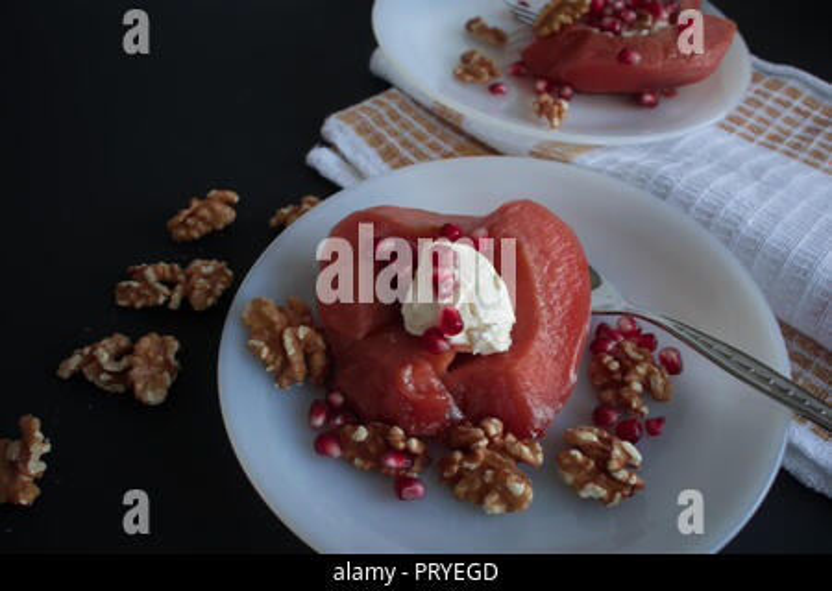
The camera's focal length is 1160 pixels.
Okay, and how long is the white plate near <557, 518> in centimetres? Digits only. 18.7
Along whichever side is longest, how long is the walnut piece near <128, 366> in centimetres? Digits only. 4.2
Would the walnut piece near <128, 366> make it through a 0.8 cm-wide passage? No
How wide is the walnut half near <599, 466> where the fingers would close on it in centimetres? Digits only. 2.2
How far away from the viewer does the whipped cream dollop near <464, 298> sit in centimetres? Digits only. 37.9
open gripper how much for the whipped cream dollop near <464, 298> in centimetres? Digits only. 3.9
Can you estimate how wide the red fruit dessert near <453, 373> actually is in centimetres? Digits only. 9.1
